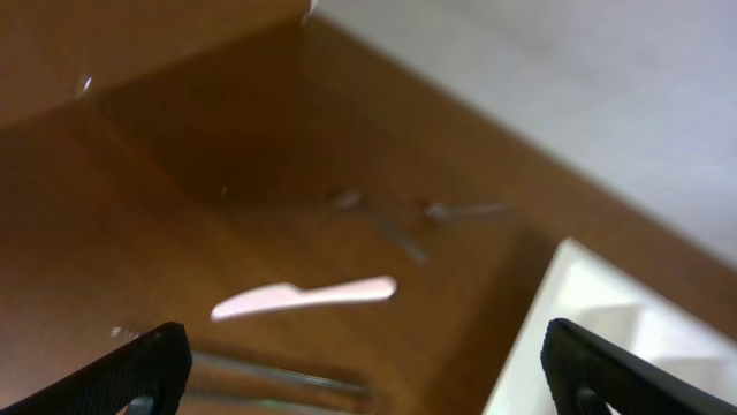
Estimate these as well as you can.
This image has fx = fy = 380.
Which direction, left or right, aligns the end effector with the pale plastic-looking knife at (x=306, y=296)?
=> left
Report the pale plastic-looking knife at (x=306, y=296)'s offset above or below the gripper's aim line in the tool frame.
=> down by 16.6 centimeters
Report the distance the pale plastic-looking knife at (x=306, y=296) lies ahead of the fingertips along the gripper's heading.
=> approx. 22.0 centimeters
